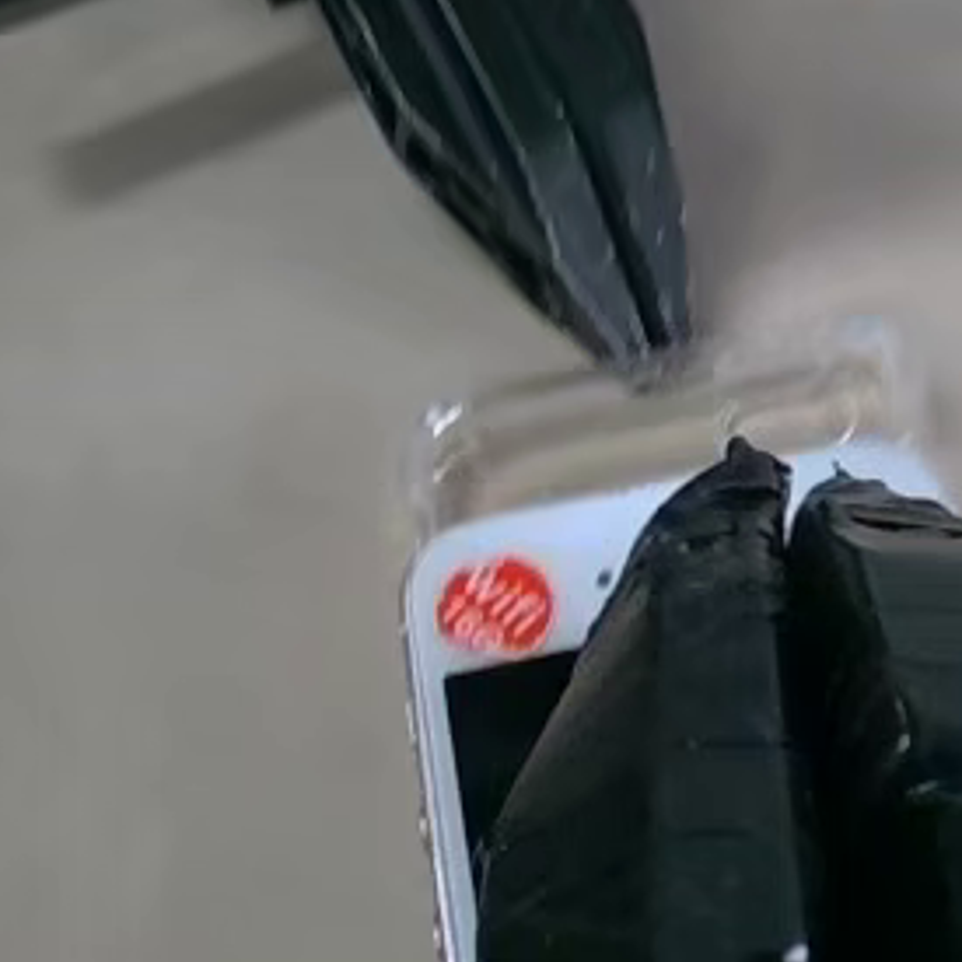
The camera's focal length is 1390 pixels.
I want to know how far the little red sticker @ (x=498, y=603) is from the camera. 141 mm
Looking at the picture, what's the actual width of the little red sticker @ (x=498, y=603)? 12 mm
